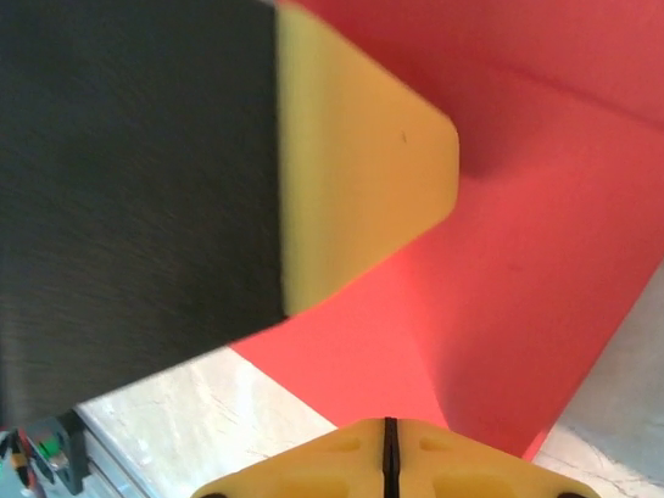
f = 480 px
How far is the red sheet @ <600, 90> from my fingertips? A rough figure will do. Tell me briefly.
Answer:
The Euclidean distance from the gripper fingertips to the red sheet @ <600, 90> is 3 in.
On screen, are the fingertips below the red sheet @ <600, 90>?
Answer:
Yes.
